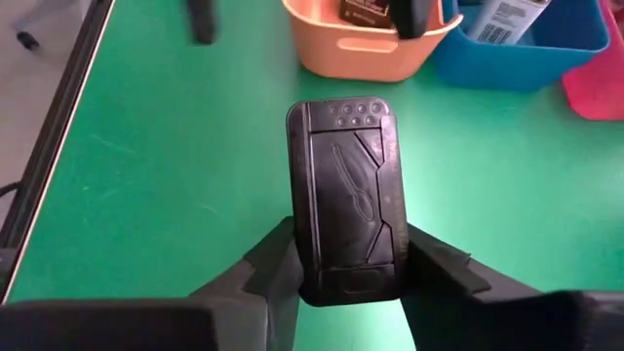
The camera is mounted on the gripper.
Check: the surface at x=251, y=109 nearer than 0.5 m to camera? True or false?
True
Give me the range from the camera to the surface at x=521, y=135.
0.306 m
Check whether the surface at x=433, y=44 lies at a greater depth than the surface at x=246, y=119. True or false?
False
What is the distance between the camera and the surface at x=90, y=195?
0.269 m
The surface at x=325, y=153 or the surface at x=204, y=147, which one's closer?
The surface at x=325, y=153
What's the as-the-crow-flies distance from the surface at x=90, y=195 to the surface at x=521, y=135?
0.400 m
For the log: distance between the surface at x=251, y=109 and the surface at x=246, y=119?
0.012 m
